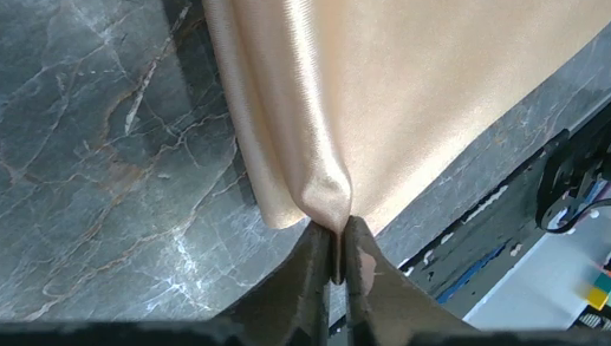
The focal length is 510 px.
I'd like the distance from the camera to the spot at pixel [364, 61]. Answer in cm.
15.4 cm
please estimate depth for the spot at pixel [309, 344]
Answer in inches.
2.8 in
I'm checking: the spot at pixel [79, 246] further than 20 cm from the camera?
no
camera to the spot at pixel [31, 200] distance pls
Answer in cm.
11.8 cm
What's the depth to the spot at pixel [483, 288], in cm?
37.5 cm
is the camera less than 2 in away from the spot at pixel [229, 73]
no
